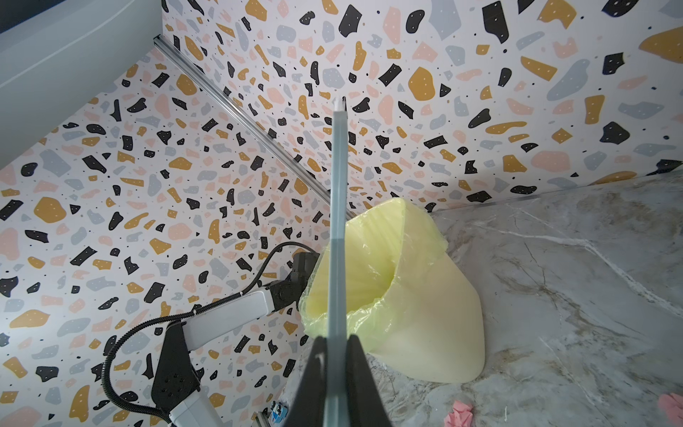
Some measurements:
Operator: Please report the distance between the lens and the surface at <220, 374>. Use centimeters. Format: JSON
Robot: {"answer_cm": 76.1}
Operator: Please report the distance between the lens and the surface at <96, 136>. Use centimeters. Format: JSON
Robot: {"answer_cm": 69.2}
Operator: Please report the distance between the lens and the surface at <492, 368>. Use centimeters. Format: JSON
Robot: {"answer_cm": 39.5}
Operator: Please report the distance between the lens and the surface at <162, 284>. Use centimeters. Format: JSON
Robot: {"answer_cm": 72.5}
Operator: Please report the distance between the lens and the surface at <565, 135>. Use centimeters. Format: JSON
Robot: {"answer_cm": 43.3}
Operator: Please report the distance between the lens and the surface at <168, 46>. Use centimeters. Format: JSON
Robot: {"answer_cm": 77.9}
